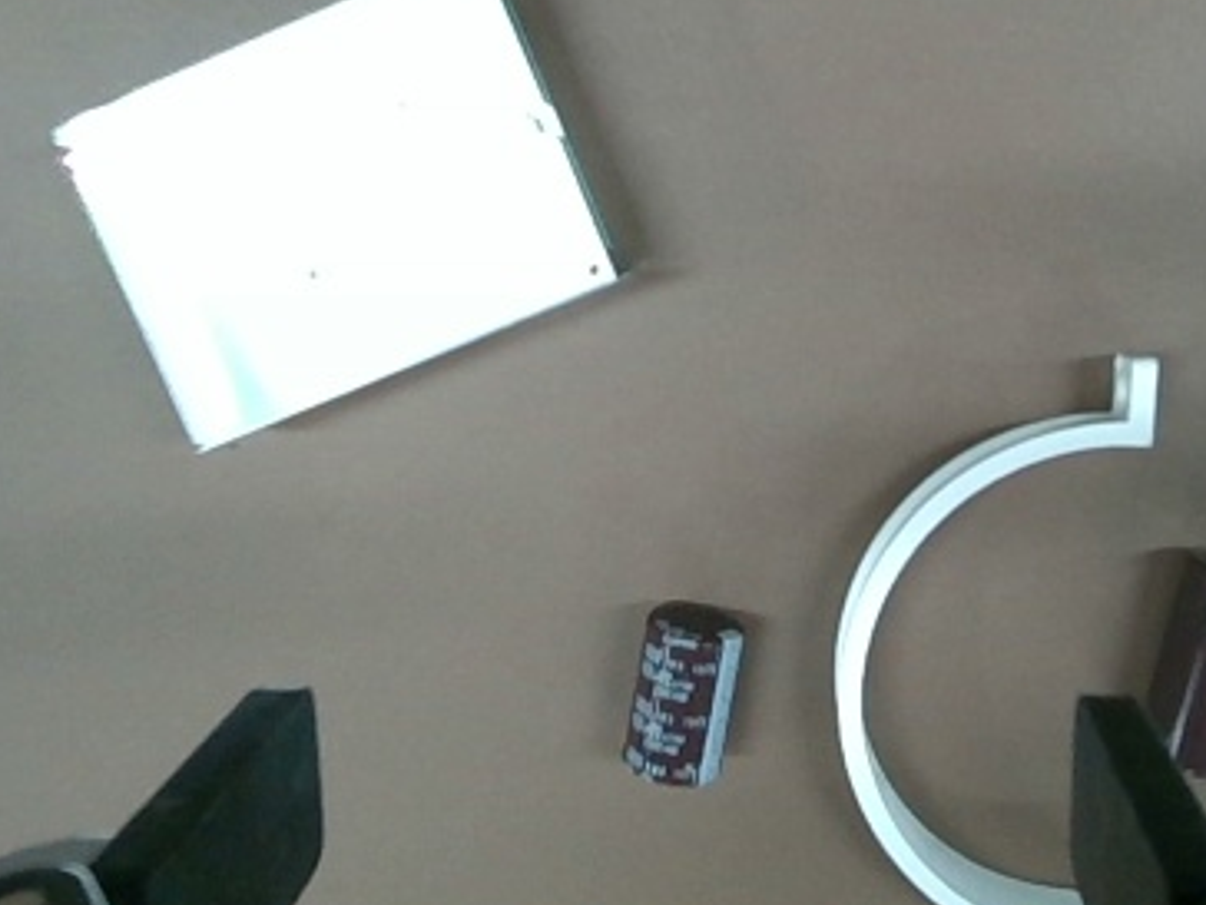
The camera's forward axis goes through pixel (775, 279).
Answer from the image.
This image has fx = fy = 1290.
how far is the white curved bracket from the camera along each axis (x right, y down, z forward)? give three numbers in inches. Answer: (0.9, 4.6, 15.2)
